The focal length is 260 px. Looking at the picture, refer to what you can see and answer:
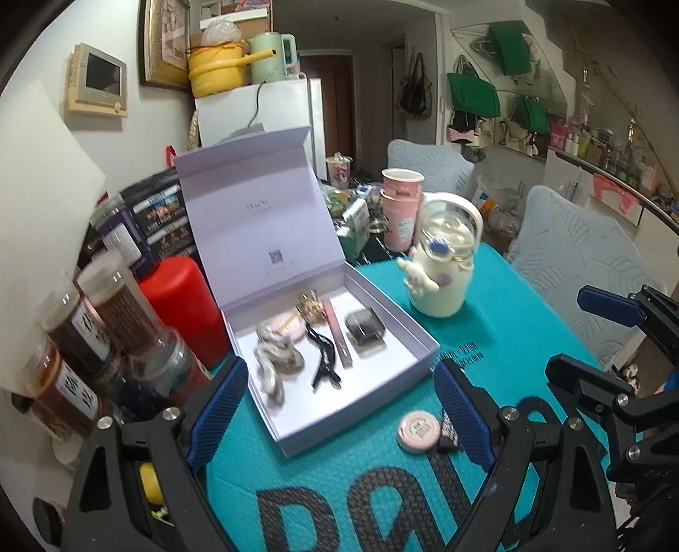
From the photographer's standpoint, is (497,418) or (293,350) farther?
(293,350)

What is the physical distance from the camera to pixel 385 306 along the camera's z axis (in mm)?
377

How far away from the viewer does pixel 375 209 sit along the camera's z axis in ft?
1.984

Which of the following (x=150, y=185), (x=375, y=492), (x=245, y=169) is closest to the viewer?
(x=375, y=492)

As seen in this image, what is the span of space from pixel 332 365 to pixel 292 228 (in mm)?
218

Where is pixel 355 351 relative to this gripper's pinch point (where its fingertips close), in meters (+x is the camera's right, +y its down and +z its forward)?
(0.025, 0.057, 0.232)

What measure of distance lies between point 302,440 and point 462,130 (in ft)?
6.878

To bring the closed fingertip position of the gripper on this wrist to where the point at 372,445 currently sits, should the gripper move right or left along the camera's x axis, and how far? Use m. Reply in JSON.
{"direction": "right", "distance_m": 0.039}

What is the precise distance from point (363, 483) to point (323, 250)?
34.2cm

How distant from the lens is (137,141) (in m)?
0.444

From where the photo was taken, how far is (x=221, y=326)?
1.162ft

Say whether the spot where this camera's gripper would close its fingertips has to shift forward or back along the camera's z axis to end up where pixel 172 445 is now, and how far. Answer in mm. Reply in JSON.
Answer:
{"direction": "back", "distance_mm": 77}

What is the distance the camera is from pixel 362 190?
700mm

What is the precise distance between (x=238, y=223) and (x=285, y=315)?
16.1cm

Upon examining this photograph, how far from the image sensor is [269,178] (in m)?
0.388

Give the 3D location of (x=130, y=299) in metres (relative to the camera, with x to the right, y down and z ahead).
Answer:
(-0.203, 0.012, 0.195)

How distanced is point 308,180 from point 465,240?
0.270 m

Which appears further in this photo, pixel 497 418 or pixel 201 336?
pixel 201 336

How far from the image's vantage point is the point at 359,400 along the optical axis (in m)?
0.253

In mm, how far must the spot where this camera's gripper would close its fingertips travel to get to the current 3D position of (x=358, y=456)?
196

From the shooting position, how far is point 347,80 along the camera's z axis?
2914 millimetres

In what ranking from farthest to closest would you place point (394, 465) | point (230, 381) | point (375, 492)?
point (394, 465)
point (375, 492)
point (230, 381)

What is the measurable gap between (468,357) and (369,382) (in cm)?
15.3

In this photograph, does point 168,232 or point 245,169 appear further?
point 245,169

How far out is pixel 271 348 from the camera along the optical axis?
32.8 centimetres

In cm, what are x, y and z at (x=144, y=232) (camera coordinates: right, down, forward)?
(-28.5, -8.1, 29.8)

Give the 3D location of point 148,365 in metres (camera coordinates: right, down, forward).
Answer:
(-0.208, 0.086, 0.221)
